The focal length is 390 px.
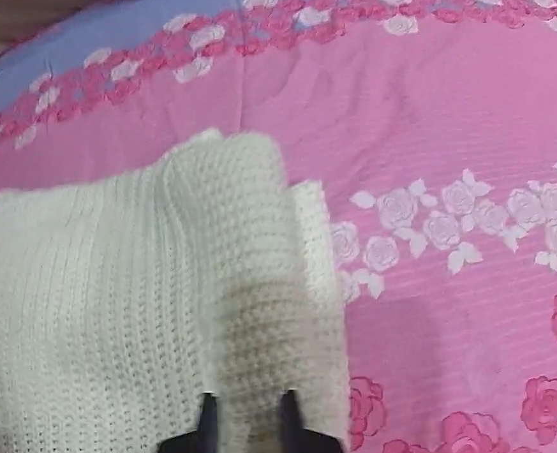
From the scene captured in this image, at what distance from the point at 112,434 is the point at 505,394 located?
0.179 metres

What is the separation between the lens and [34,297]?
0.543ft

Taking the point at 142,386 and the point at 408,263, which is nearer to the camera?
the point at 142,386

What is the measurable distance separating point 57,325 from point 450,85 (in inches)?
11.65

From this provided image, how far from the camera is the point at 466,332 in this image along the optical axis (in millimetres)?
179

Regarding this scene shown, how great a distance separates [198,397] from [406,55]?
0.294 m

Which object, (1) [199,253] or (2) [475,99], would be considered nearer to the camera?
(1) [199,253]

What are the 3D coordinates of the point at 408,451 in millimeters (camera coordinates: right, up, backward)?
(63, -100, -156)

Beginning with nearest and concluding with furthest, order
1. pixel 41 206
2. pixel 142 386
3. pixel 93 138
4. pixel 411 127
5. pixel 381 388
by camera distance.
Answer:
pixel 142 386 → pixel 381 388 → pixel 41 206 → pixel 411 127 → pixel 93 138

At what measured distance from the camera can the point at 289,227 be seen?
162mm

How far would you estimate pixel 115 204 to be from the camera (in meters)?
0.198

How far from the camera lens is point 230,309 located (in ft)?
0.466

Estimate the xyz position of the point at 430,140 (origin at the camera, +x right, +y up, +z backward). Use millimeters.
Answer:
(98, 59, -244)

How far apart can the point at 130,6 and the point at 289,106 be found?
1.169ft

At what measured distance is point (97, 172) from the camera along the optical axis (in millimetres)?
293

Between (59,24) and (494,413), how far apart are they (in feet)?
2.441

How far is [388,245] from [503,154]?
10.7cm

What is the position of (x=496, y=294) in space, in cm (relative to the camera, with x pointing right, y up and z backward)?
(11.5, -3.0, -18.6)

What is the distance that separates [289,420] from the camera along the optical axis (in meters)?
0.095

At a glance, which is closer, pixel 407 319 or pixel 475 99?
pixel 407 319

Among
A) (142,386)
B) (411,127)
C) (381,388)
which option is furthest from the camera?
(411,127)

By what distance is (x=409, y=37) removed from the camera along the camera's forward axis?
12.13 inches

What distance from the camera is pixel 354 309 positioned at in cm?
19.7
